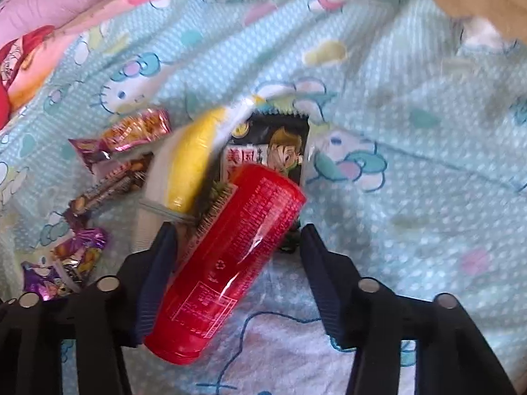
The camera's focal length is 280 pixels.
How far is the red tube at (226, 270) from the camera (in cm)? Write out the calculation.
Actual size ≈ 3.0 cm
Opposite edges: (188, 245), (250, 285)
Size in pixels = √((250 − 188)² + (285 − 245)²) = 74 px
Depth = focal length × actual size / size in pixels = 280 × 3.0 / 74 = 11.4 cm
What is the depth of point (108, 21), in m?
0.313
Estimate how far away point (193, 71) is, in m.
0.205
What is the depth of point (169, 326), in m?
0.097
